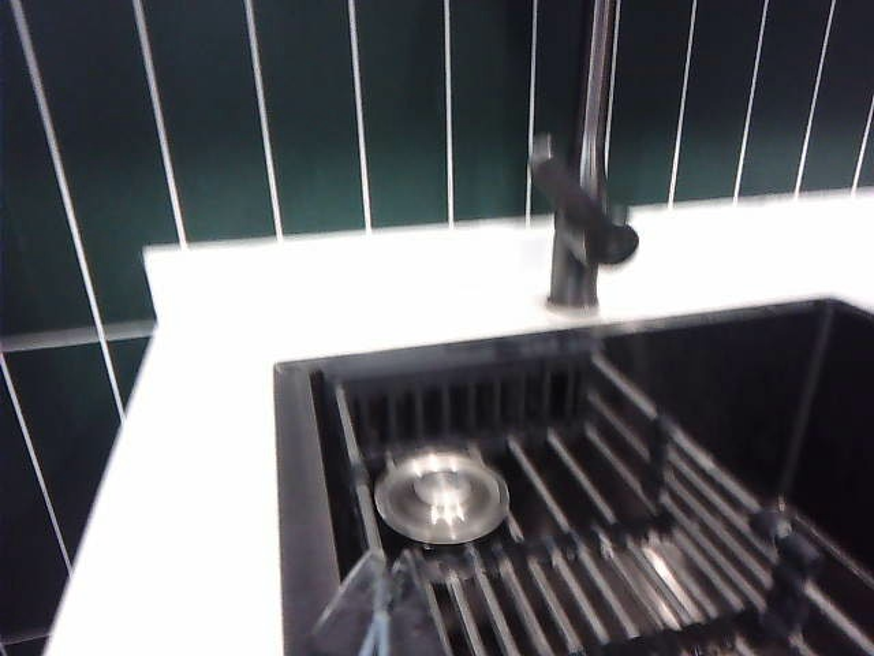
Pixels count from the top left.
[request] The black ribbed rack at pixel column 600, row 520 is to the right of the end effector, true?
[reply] yes
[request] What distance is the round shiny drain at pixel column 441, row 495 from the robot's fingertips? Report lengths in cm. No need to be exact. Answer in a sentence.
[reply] From the end effector fingertips to the round shiny drain at pixel column 441, row 495 it is 31 cm.
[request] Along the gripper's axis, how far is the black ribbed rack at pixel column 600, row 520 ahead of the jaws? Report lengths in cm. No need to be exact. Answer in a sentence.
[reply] In the pointing direction, the distance still to close between the jaws and the black ribbed rack at pixel column 600, row 520 is 24 cm.
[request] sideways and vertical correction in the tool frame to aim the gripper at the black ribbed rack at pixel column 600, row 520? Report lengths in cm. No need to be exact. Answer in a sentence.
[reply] In the end effector's frame, pointing the fingers straight at the black ribbed rack at pixel column 600, row 520 calls for a shift of 11 cm right and 23 cm down.
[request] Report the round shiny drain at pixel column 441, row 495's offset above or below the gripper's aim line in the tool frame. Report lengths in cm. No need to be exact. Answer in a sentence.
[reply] The up/down offset of the round shiny drain at pixel column 441, row 495 from the tool axis, in the gripper's frame, is 20 cm down.
